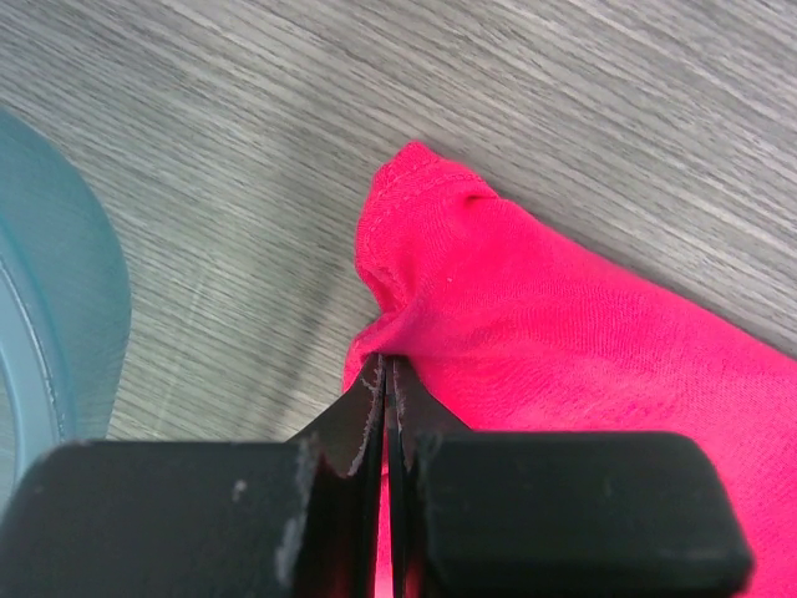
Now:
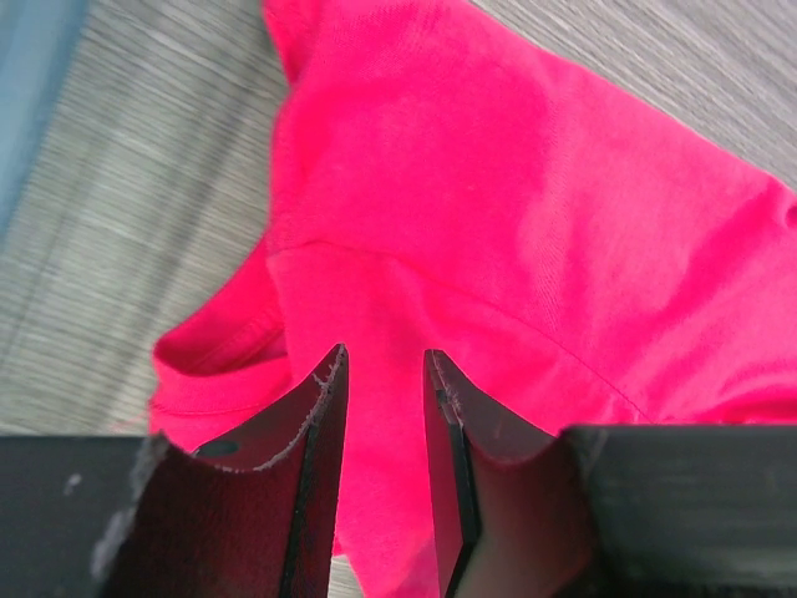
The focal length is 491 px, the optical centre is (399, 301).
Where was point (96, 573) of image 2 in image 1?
on the gripper
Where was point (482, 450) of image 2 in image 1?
on the gripper
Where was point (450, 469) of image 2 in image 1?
on the gripper
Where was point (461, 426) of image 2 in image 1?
on the gripper
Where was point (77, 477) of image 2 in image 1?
on the gripper
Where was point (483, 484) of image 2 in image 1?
on the gripper
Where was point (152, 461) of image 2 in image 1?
on the gripper
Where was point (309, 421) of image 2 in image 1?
on the gripper
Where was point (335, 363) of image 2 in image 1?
on the gripper
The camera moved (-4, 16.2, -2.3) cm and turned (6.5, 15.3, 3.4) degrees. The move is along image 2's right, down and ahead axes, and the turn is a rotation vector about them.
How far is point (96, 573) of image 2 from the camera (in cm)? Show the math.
In image 1: it moves with the camera, so can't triangulate
Depth ≈ 2.8 cm
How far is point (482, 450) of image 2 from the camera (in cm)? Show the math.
In image 1: it moves with the camera, so can't triangulate
Depth ≈ 7.2 cm
